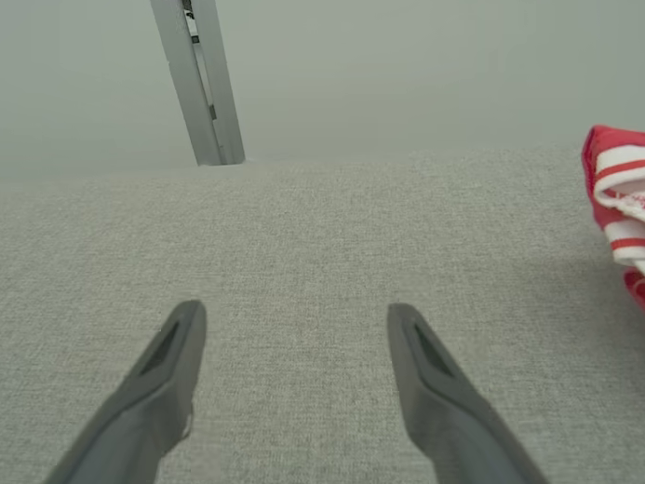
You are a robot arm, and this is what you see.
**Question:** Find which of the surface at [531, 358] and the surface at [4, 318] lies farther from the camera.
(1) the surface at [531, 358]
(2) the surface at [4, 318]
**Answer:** (2) the surface at [4, 318]

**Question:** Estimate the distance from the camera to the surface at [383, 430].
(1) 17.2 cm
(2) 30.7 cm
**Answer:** (1) 17.2 cm

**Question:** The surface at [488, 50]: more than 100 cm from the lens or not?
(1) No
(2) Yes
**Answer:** (1) No

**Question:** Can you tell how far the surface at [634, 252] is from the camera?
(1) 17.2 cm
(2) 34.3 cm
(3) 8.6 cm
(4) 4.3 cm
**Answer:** (1) 17.2 cm

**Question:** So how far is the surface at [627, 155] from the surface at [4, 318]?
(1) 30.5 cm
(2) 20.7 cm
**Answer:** (1) 30.5 cm

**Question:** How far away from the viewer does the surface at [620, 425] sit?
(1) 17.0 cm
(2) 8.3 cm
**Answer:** (1) 17.0 cm

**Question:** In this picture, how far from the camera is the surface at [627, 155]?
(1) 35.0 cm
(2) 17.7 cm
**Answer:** (2) 17.7 cm

